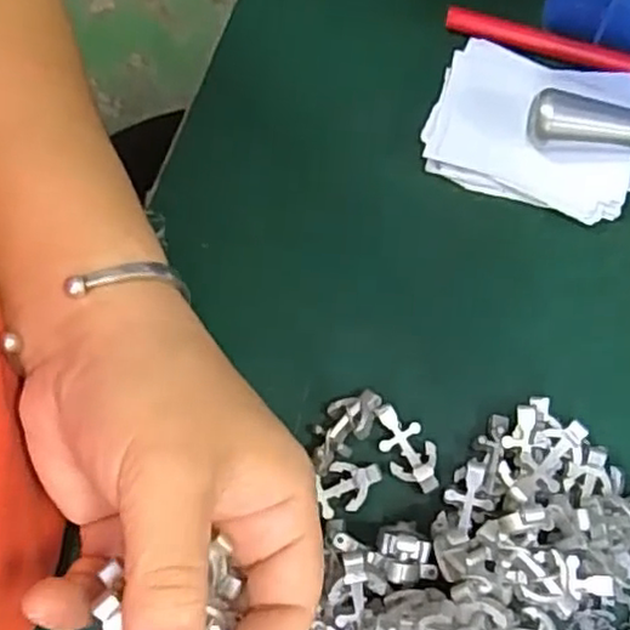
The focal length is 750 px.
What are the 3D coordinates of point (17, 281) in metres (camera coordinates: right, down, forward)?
(-0.085, -0.009, 0.221)

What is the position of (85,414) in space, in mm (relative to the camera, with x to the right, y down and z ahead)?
(-59, 26, 196)

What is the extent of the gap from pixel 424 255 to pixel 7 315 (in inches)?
6.33

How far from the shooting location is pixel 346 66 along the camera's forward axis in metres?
0.34

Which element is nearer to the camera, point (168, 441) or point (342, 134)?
point (168, 441)

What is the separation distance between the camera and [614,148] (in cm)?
29.7

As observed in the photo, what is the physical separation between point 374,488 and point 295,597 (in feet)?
0.25

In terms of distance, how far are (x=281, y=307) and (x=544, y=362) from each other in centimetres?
10.7

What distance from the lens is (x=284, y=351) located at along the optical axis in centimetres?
29.3

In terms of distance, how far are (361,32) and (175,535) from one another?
0.25m

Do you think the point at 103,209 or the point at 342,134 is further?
the point at 342,134

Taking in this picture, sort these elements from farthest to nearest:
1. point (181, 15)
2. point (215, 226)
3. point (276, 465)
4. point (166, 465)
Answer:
1. point (181, 15)
2. point (215, 226)
3. point (276, 465)
4. point (166, 465)

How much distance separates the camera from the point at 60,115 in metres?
0.24

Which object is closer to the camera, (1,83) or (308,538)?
(308,538)

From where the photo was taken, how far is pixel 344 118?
0.34m

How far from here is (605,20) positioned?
0.31 m

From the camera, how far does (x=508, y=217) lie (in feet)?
1.01

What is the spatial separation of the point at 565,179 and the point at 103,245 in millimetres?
182

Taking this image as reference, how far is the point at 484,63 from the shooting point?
0.32 metres

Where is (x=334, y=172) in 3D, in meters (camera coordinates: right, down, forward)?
(0.009, -0.061, 0.327)

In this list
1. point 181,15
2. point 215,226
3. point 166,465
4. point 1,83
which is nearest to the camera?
point 166,465

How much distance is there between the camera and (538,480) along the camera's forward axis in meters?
0.24

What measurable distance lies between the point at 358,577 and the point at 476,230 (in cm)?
15.0
